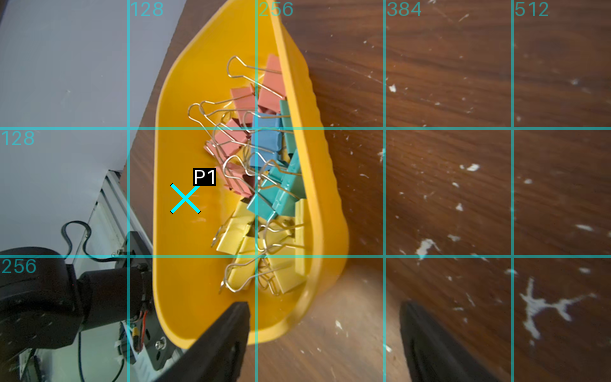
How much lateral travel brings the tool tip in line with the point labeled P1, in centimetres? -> 13.5 centimetres to the left
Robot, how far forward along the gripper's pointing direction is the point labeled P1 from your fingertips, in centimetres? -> 13.3 centimetres
